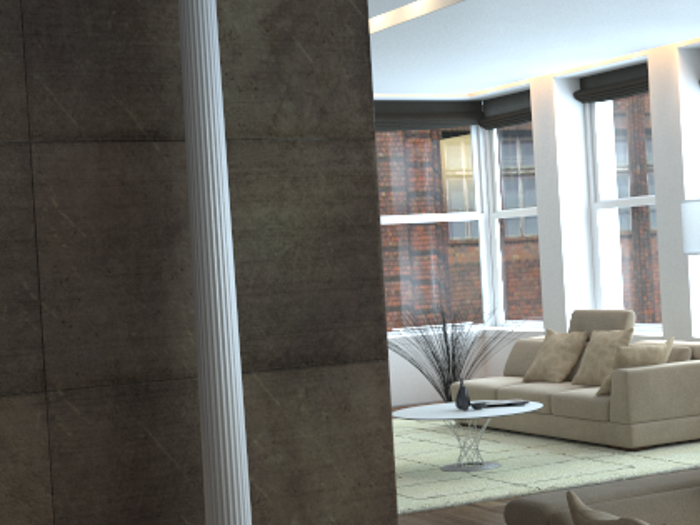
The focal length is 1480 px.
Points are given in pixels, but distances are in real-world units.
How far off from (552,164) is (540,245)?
2.60 feet

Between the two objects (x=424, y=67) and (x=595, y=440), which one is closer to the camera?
(x=595, y=440)

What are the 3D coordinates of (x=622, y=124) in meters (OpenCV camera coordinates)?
(2.42, -1.23, 13.02)

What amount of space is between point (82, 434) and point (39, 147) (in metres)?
1.17

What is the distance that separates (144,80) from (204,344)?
114 cm

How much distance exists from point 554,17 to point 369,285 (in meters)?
3.79

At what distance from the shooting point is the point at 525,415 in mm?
11264

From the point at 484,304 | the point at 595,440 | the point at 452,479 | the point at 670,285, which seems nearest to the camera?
the point at 452,479

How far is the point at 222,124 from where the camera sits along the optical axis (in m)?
6.14

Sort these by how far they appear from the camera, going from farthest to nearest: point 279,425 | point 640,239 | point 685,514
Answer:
point 640,239 > point 279,425 > point 685,514

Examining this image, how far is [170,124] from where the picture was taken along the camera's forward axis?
20.8 ft

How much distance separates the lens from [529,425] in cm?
1123

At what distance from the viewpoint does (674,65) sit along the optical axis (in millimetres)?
11705

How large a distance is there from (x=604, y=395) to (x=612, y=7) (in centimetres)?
276

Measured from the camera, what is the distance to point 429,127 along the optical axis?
48.5ft

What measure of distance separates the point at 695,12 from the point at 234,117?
4.55 m

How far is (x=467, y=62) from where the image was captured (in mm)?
11986

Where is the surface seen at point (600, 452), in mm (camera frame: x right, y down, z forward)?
(1738, 1319, 10127)

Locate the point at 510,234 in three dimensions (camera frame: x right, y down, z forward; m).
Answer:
(1.62, -0.29, 14.80)

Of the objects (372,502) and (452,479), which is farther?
(452,479)

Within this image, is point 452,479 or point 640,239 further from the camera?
point 640,239

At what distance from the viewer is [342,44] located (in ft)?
21.9

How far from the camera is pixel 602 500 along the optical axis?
447 centimetres
